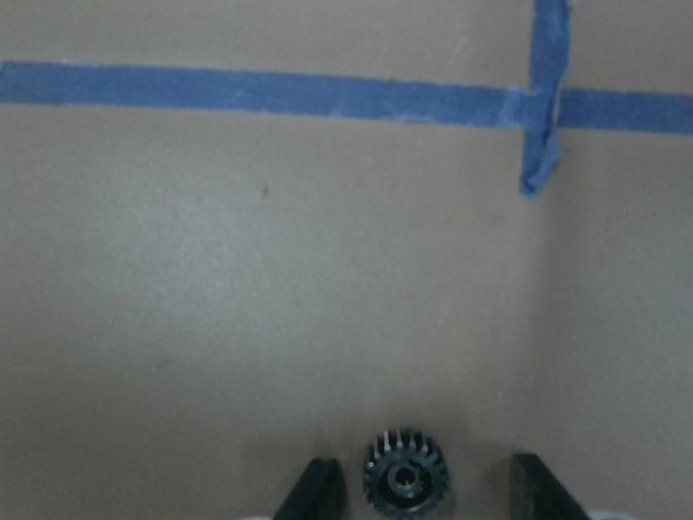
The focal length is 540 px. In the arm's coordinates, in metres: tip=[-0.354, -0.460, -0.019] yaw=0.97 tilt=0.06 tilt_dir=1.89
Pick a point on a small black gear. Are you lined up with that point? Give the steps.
Small black gear: pixel (405, 481)
Where the gripper would land: (421, 479)
Gap right in the picture ≈ -0.006 m
Gap up in the picture ≈ 0.007 m
Picture right, in the arm's axes = (cos(yaw), sin(yaw)) = (cos(0.97), sin(0.97)) = (0.565, 0.825)
Picture up, in the arm's axes = (-sin(yaw), cos(yaw)) = (-0.825, 0.565)
Move = gap right × picture right + gap up × picture up = -0.006 × (0.565, 0.825) + 0.007 × (-0.825, 0.565) = (-0.009, -0.001) m
Goal = tip + move = (-0.354, -0.460) + (-0.009, -0.001) = (-0.363, -0.461) m
Distance to move = √((-0.009)² + (-0.001)²) = 0.009 m
Lined up (within 0.02 m)? 0.009 < 0.02, so yes
